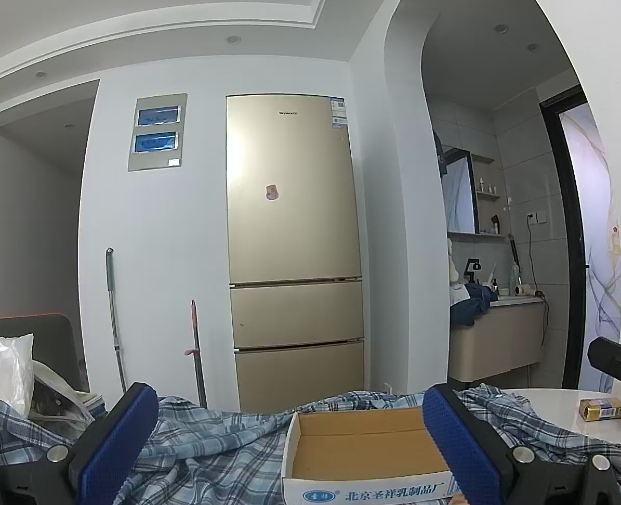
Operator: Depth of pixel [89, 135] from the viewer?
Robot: 61.4 inches
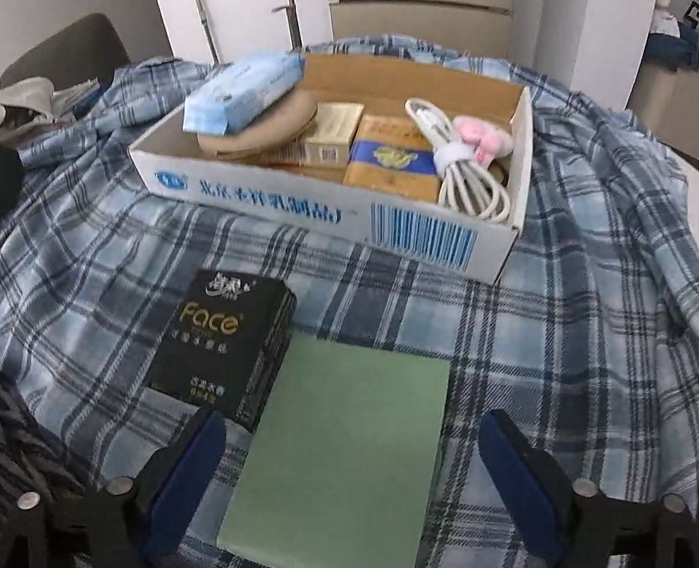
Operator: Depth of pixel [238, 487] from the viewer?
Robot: 4.4 inches
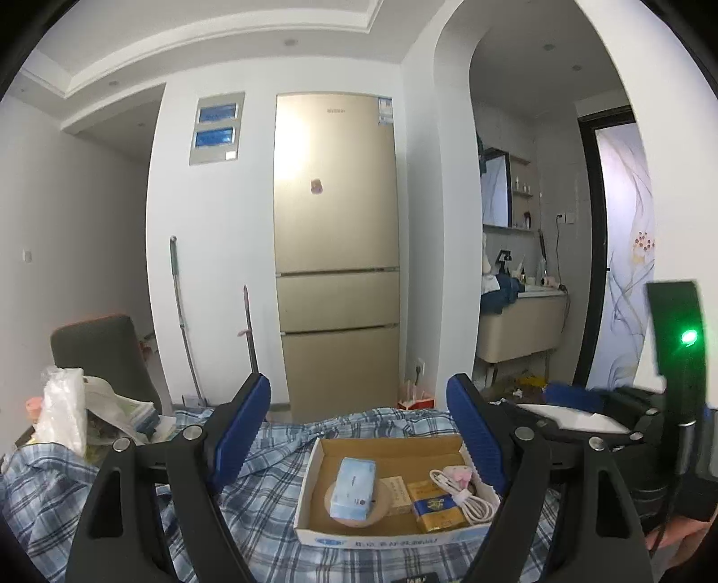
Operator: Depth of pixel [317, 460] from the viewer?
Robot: 14.3 inches
